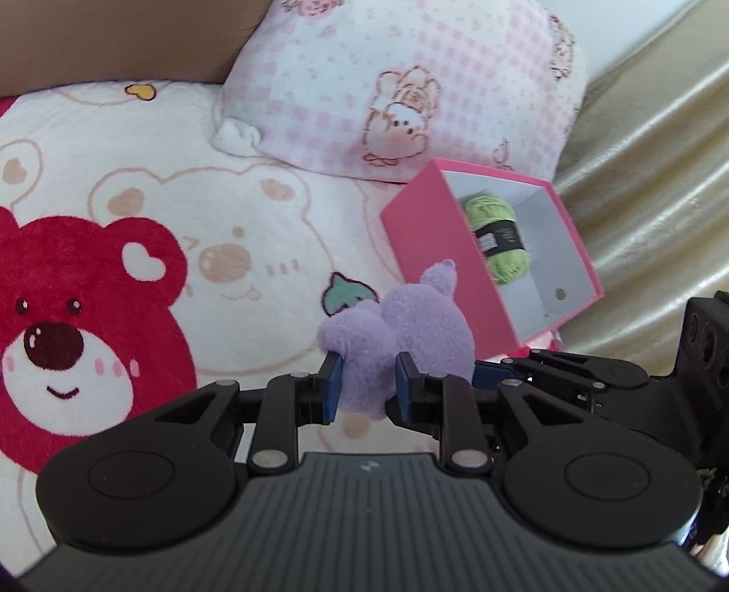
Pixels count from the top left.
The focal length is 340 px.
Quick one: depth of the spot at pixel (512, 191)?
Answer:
The distance between the lens and the spot at pixel (512, 191) is 18.4 inches.
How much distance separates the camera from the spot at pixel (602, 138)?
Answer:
The spot at pixel (602, 138) sits 25.2 inches from the camera.
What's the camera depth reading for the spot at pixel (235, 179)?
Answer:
The spot at pixel (235, 179) is at a depth of 12.2 inches.
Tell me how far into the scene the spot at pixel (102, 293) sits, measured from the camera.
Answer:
The distance from the camera to the spot at pixel (102, 293) is 8.0 inches.
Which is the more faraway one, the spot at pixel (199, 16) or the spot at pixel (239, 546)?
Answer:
As for the spot at pixel (199, 16) and the spot at pixel (239, 546), the farther away is the spot at pixel (199, 16).
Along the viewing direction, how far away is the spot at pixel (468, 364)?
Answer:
Relative to the camera, the spot at pixel (468, 364) sits at a depth of 7.1 inches.
